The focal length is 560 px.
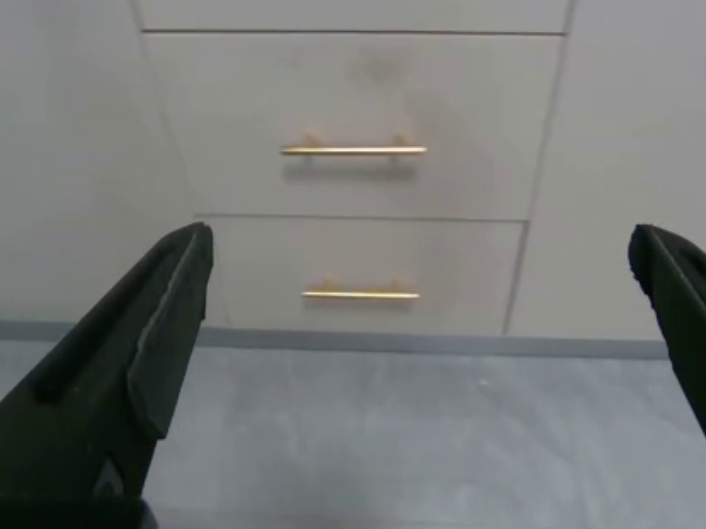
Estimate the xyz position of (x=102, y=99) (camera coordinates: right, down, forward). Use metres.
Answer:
(-0.264, -0.175, 0.603)

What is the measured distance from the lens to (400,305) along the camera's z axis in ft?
2.64

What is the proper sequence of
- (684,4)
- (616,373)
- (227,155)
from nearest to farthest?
(684,4) → (227,155) → (616,373)

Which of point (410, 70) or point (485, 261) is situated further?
point (485, 261)

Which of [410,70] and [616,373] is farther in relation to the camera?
[616,373]

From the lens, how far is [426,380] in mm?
862

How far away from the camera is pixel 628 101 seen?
0.55 metres

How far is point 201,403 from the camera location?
85.9 centimetres

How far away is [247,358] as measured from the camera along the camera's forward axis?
90.8 centimetres

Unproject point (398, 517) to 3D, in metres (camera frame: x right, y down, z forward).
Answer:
(0.060, 0.328, 0.729)

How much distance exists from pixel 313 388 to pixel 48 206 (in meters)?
0.44

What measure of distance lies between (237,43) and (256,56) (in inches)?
0.83

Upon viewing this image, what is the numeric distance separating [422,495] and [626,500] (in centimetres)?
26.7

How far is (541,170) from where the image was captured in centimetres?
61.9

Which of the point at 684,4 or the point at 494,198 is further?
the point at 494,198

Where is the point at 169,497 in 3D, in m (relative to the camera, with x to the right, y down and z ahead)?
(-0.244, 0.311, 0.767)

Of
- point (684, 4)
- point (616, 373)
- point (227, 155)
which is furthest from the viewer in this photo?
point (616, 373)

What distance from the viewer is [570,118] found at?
22.39 inches

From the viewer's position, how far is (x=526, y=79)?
21.34 inches

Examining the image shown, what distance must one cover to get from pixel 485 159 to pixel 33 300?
0.70 metres

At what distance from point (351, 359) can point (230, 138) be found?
41.9 cm

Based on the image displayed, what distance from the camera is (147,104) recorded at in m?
0.60

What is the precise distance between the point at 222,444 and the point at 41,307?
35.3 cm
